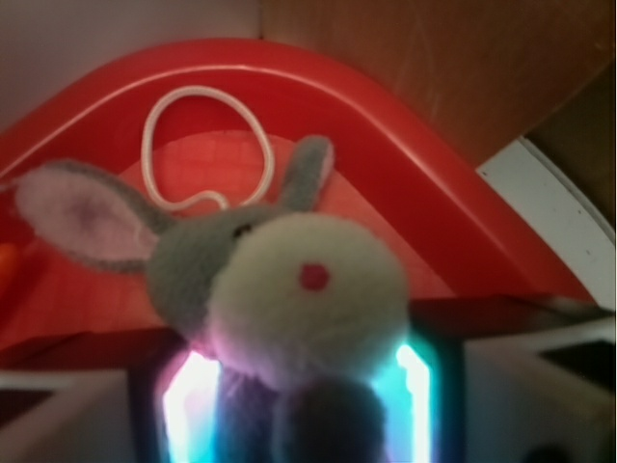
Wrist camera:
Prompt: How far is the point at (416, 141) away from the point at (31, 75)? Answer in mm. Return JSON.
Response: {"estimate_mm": 88}

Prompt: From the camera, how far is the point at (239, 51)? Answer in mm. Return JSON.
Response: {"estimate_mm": 77}

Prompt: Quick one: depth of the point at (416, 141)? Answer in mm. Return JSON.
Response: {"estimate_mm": 70}

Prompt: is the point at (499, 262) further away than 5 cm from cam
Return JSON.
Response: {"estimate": true}

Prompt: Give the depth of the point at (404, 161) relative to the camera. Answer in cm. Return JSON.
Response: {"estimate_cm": 7.1}

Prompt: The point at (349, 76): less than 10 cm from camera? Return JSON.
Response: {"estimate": true}

